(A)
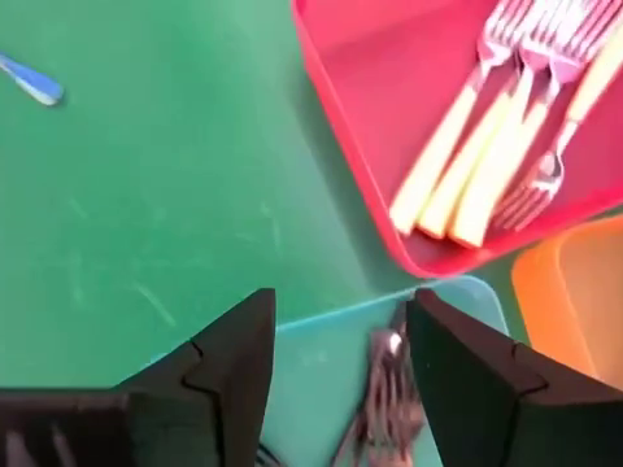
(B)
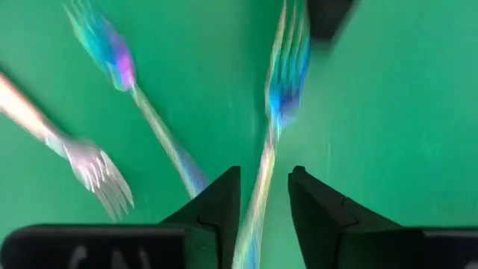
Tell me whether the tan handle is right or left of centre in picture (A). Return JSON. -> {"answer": "right"}
